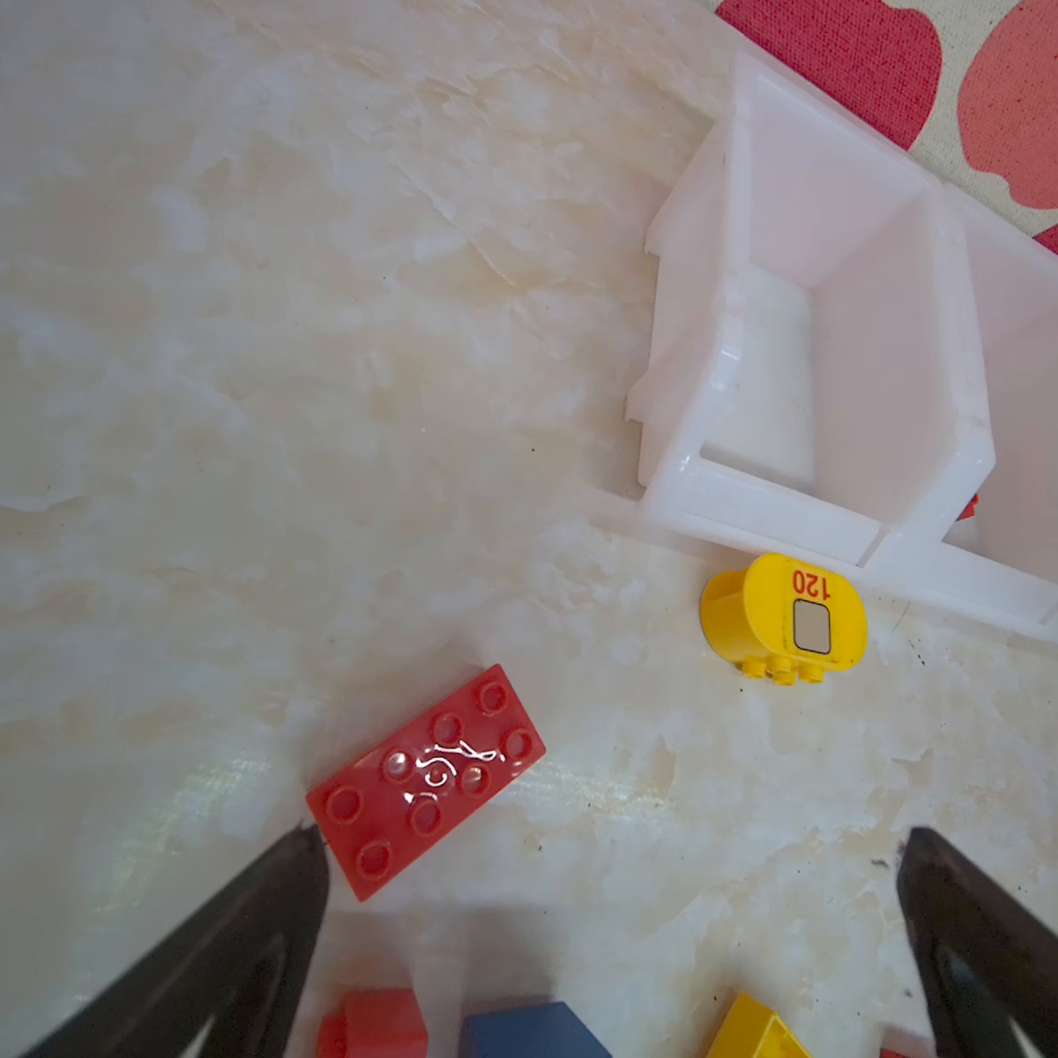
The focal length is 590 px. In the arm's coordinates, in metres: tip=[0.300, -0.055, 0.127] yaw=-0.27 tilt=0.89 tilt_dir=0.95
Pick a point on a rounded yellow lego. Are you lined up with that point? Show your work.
Rounded yellow lego: pixel (785, 622)
Where the gripper would land, going straight down: (477, 809)
Offset right in the image ≈ 0.115 m
Offset up in the image ≈ 0.059 m
Image right, in the arm's axes = (cos(yaw), sin(yaw)) = (cos(-0.27), sin(-0.27)) = (0.964, -0.267)
Image up, in the arm's axes = (-sin(yaw), cos(yaw)) = (0.267, 0.964)
Move = offset right * image right + offset up * image up = 0.115 * (0.964, -0.267) + 0.059 * (0.267, 0.964) = (0.127, 0.026) m
Target = tip + move = (0.300, -0.055) + (0.127, 0.026) = (0.427, -0.029) m
Length of the move = sqrt(0.127^2 + 0.026^2) = 0.130 m
Lined up (within 0.02 m)? 0.130 >= 0.02, so no
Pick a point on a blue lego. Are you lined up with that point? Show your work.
Blue lego: pixel (538, 1023)
Where the gripper would land, going straight down: (477, 809)
Offset right in the image ≈ 0.023 m
Offset up in the image ≈ -0.055 m
Image right, in the arm's axes = (cos(yaw), sin(yaw)) = (cos(-0.27), sin(-0.27)) = (0.964, -0.267)
Image up, in the arm's axes = (-sin(yaw), cos(yaw)) = (0.267, 0.964)
Move = offset right * image right + offset up * image up = 0.023 * (0.964, -0.267) + (-0.055) * (0.267, 0.964) = (0.007, -0.059) m
Target = tip + move = (0.300, -0.055) + (0.007, -0.059) = (0.307, -0.114) m
Length of the move = sqrt(0.007^2 + (-0.059)^2) = 0.059 m
Lined up (within 0.02 m)? 0.059 >= 0.02, so no
